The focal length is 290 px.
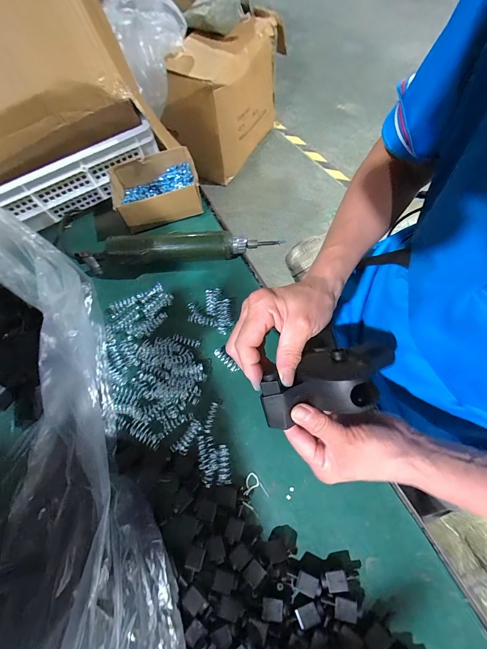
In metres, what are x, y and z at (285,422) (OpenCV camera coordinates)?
(0.038, 0.089, 0.261)

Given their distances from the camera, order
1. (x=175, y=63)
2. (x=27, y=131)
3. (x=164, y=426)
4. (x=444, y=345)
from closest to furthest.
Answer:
(x=444, y=345), (x=164, y=426), (x=27, y=131), (x=175, y=63)

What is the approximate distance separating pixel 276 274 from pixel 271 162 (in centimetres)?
57.3

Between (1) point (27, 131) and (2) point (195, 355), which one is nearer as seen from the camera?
(2) point (195, 355)

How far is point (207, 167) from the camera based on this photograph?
130.4cm

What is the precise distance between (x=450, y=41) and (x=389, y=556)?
0.448 metres

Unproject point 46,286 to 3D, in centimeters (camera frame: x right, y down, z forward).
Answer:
(-23.3, -4.4, 34.3)

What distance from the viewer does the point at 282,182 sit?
1.357 metres

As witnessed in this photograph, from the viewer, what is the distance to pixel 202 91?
3.237 ft

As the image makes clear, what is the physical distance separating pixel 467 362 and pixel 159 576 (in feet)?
1.146

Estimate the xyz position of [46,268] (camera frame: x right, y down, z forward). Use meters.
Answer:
(-0.245, -0.069, 0.362)

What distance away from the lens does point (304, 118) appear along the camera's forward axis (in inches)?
56.58

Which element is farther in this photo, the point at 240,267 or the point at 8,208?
the point at 8,208

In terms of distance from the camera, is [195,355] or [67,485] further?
[195,355]

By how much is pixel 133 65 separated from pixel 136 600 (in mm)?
1203

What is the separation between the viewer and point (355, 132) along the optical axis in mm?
1299

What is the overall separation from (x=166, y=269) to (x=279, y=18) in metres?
1.160

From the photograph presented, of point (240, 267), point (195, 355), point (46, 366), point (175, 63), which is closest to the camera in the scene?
point (46, 366)

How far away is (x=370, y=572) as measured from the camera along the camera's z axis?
28.5cm

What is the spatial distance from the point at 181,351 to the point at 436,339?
11.28 inches

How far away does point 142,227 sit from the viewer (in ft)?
1.497

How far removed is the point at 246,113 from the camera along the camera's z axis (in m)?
1.163

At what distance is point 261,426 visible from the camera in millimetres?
349
